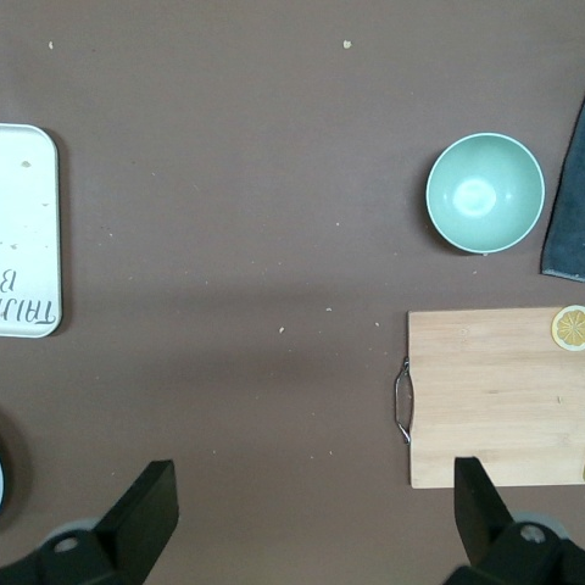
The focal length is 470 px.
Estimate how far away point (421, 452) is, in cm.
60.9
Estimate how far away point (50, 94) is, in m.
0.570
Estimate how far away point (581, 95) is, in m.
0.558
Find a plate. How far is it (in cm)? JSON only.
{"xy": [7, 240], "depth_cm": 59.3}
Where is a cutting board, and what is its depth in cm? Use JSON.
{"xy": [503, 396], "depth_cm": 59.7}
